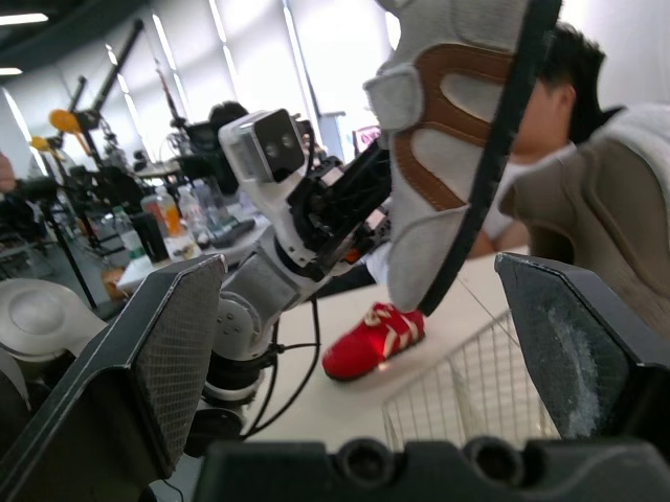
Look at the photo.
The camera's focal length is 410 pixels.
Work out how far the spot at (647, 329) is from the camera's viewpoint. (in meters) Answer: 0.062 m
For this image, determine the depth of the spot at (566, 313). (in meters) Answer: 0.073 m
Depth ordering question: the spot at (442, 93) in front of the spot at (399, 369) relative to the camera? Reply YES or NO. Answer: YES
